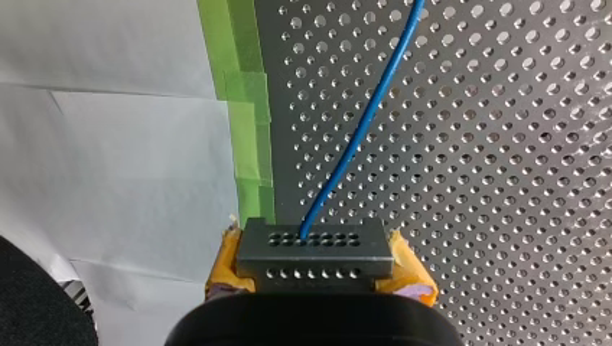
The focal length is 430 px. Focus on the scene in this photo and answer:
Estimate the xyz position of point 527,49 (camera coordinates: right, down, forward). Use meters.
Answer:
(0.166, -0.102, 0.330)

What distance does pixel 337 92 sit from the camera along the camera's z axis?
0.378m

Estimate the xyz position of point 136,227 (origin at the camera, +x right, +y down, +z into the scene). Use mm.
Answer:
(-209, 51, 530)

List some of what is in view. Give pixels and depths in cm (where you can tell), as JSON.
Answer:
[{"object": "table", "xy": [468, 179], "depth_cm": 38.9}, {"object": "connector", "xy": [313, 250]}]

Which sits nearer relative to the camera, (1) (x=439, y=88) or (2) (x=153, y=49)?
(1) (x=439, y=88)

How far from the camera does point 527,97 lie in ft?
1.134

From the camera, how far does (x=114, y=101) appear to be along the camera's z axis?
0.438m

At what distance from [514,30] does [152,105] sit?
0.327m

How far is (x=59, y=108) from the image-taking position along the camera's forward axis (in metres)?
0.457

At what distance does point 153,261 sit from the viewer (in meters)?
0.551

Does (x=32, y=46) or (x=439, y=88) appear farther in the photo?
(x=32, y=46)

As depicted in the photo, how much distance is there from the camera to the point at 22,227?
583 millimetres

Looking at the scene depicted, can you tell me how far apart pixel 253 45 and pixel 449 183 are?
0.213m

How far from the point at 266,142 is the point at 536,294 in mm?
305

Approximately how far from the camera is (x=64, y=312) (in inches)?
24.18

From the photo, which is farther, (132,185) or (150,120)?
(132,185)

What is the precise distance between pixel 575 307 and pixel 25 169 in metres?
0.623

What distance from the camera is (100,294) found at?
626mm
